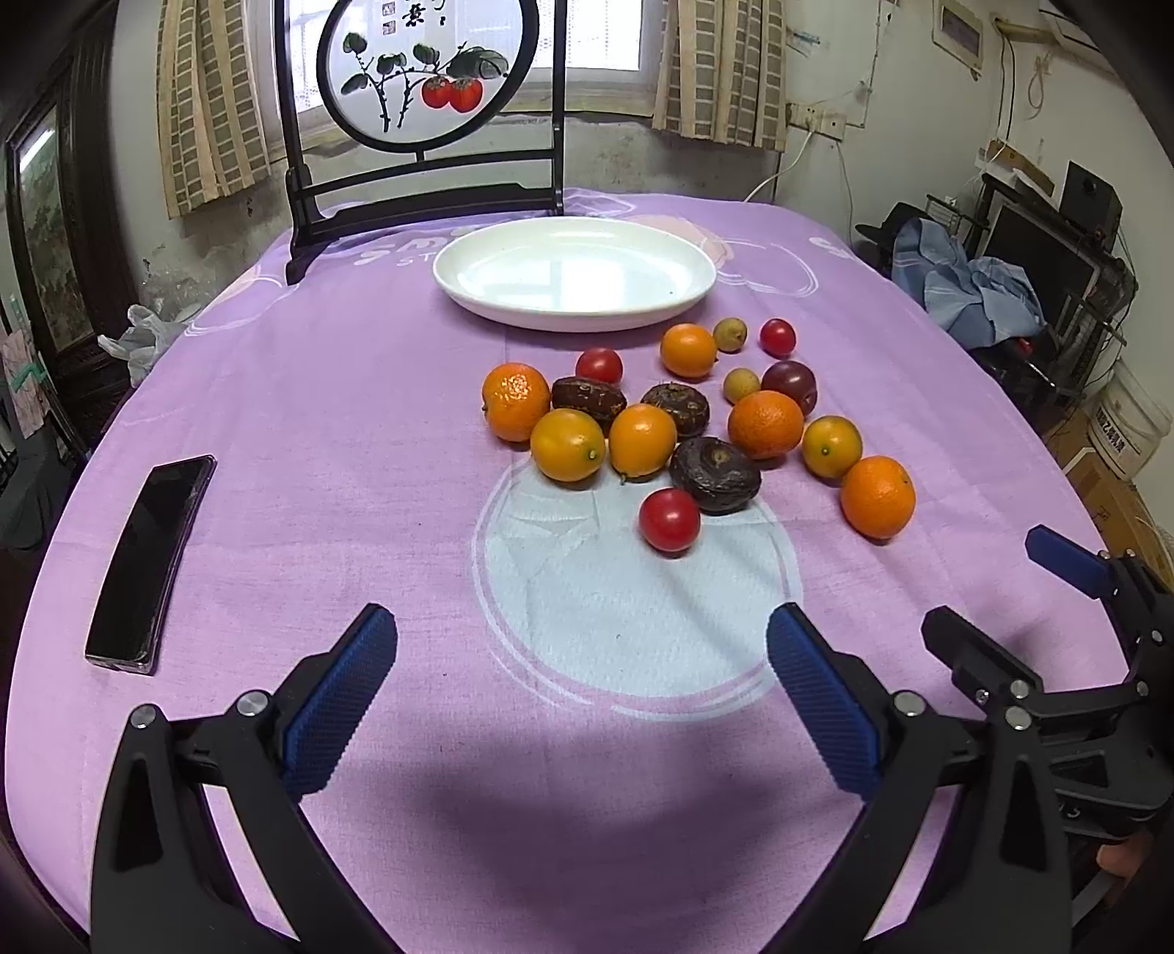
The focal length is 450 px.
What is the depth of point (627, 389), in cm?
29.3
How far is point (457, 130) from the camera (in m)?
0.392
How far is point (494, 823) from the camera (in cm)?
12.9
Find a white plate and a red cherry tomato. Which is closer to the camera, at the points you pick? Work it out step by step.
White plate: pixel (556, 273), depth ≈ 40.2 cm
Red cherry tomato: pixel (670, 518), depth ≈ 20.0 cm
Depths: 20.0 < 40.2
Closer to the camera: red cherry tomato
